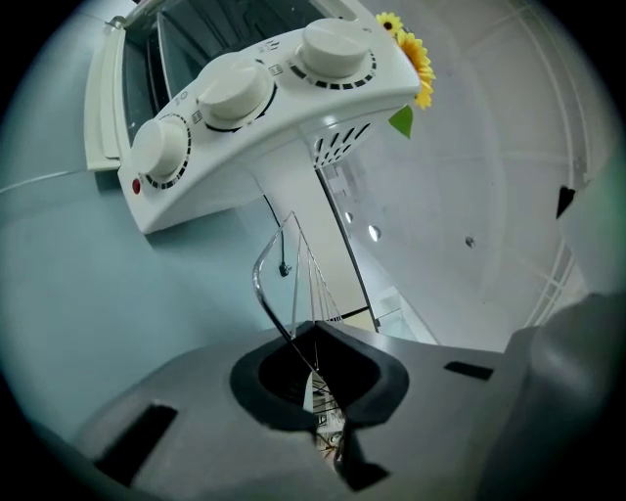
camera to the rack at <279, 263> distance pls
45.9 cm
between pixel <192, 205> and pixel <250, 271> which is further from camera
Pixel <250, 271>
What depth would a depth sensor at the camera report for pixel <320, 210>?
68.8 cm
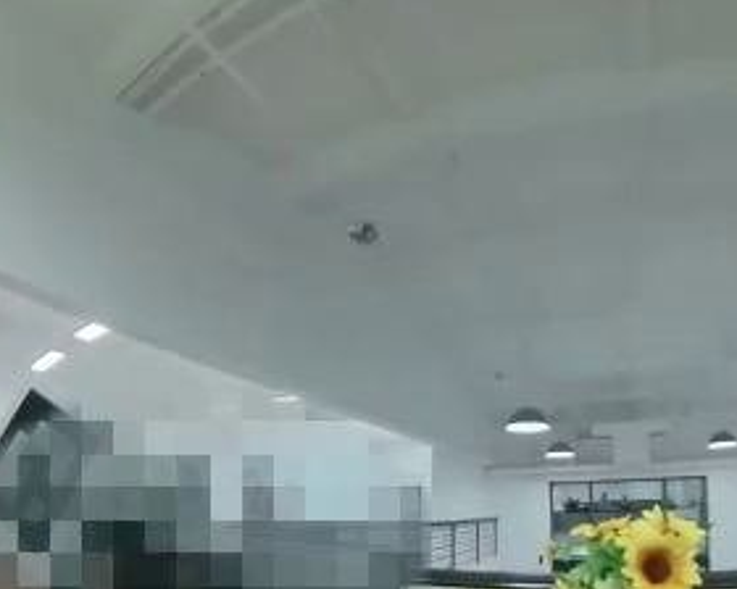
camera to pixel <482, 106> distance pls
256.5 cm
between pixel <651, 240> and pixel <527, 372> which is further from camera
Pixel <527, 372>
What depth would a depth sensor at the camera report for pixel <390, 232>?
357.3 cm
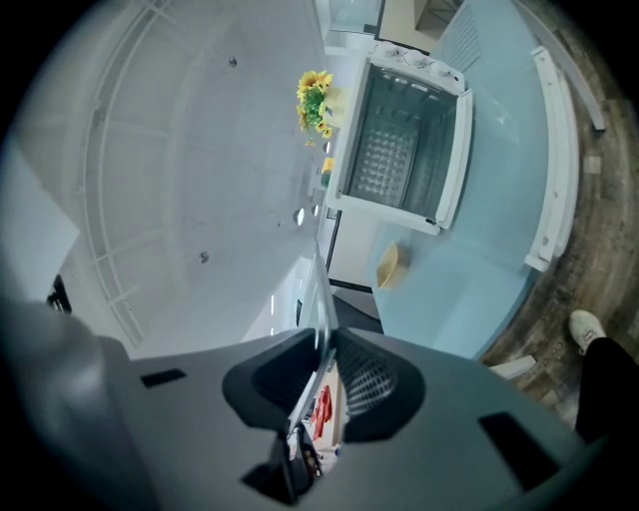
camera to pixel <205, 206> distance pls
234.2 cm
between pixel <373, 309> and pixel <229, 286> which is further from camera
Pixel <229, 286>
What depth would a depth sensor at the camera report for pixel <372, 286>?
71.6 cm
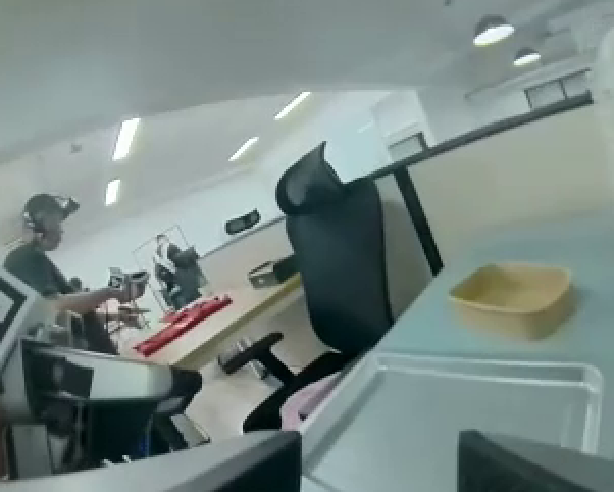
camera to pixel <319, 452> distance pls
30.4 cm
between pixel <366, 1> and pixel <390, 225> which is further from camera
Pixel <366, 1>
What depth would a depth sensor at the camera report for pixel <447, 352>?
35.6 cm
